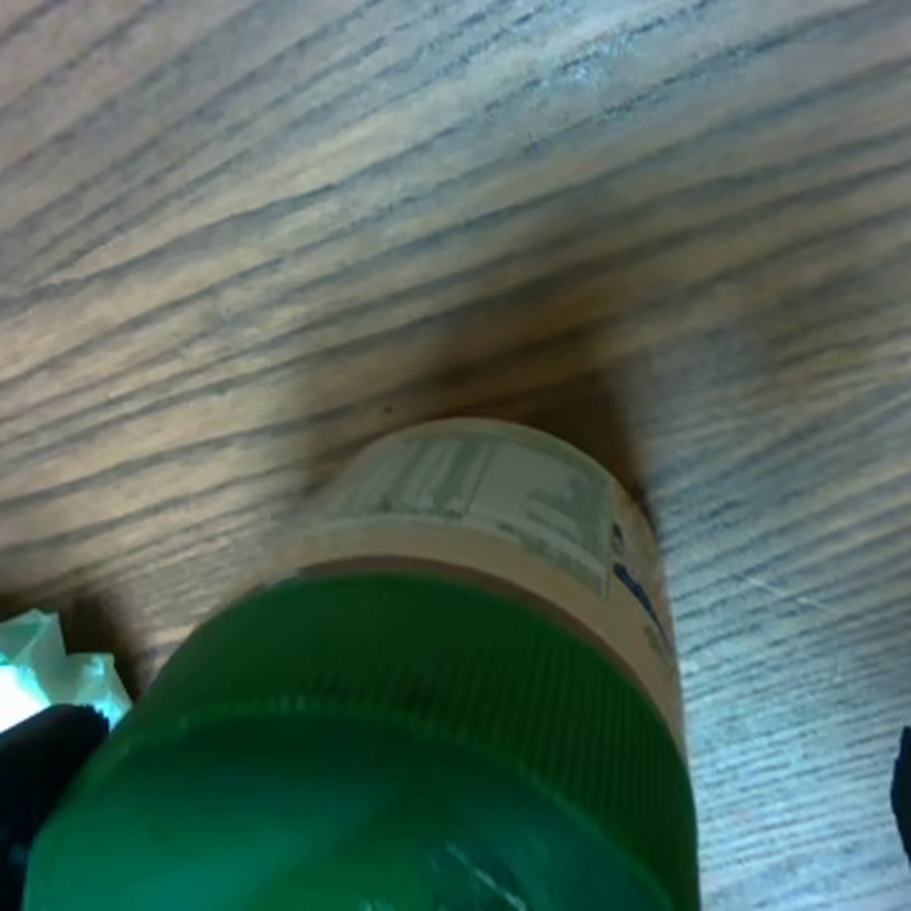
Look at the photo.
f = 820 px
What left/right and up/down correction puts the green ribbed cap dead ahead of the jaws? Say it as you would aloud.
nine millimetres to the left, then twenty-two millimetres up
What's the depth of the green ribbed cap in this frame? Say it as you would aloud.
sixty-six millimetres
